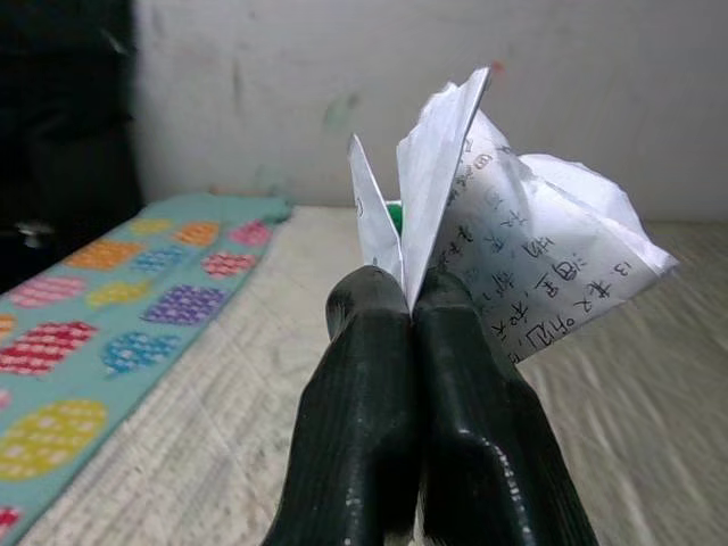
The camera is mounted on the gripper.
> How far from the camera would you say the crumpled paper @ <516, 256> is (centimetres)?
10.7 cm
> Where along the depth axis is the spot at <631, 238>, counting from the camera (centimetres)?
9.4 cm
> How far off is the spot at <581, 207> from whoever took this picture (centimetres)?
10.1 cm
> Could you figure out which of the spot at <655, 484> and the spot at <565, 165> is farther away?
The spot at <655, 484>
> What is the depth value of the spot at <72, 509> (centimetres)?
51.3 cm
